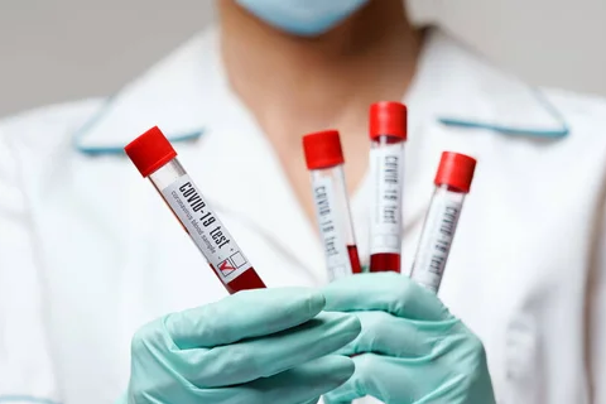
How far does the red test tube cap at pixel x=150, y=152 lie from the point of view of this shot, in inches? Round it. 28 in
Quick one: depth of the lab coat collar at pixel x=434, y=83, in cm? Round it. 92 cm
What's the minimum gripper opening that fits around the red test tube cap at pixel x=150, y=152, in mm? 16 mm
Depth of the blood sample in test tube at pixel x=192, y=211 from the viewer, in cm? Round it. 70 cm
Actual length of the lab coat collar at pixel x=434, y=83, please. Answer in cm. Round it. 24 cm
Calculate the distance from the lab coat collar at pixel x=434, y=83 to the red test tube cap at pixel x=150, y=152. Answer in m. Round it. 0.26 m
